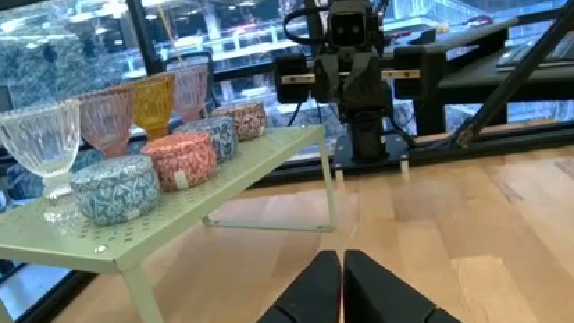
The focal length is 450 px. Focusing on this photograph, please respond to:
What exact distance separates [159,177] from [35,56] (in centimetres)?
380.8

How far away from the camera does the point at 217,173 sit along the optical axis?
0.420 metres

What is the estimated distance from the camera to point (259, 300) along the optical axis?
1.477ft

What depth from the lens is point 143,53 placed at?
3546 mm

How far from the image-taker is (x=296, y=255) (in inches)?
20.80

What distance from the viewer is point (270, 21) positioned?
11.291 feet

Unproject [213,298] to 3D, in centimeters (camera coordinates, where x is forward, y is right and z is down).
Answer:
(47.1, -7.8, 14.6)

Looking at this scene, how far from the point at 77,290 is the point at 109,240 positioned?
28.4cm

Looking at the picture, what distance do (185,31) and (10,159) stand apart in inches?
69.36

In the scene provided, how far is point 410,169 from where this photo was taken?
0.741 m

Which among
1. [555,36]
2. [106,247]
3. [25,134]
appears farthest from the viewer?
[555,36]

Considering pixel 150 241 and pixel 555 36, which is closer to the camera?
pixel 150 241

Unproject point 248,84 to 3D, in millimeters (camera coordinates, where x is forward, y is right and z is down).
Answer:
(3554, -300, -594)

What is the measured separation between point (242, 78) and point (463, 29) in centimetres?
236.6

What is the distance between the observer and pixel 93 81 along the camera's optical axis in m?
3.607

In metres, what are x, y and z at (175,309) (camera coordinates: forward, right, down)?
(0.463, -0.116, 0.155)

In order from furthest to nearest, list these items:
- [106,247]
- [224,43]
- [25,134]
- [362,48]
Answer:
[224,43]
[362,48]
[25,134]
[106,247]

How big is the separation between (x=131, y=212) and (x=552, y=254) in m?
0.389

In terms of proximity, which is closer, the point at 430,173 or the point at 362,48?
the point at 362,48

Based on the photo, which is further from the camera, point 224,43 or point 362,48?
point 224,43

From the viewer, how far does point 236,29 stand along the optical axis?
3.474 meters

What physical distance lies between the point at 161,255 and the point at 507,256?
425 millimetres

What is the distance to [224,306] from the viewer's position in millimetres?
451
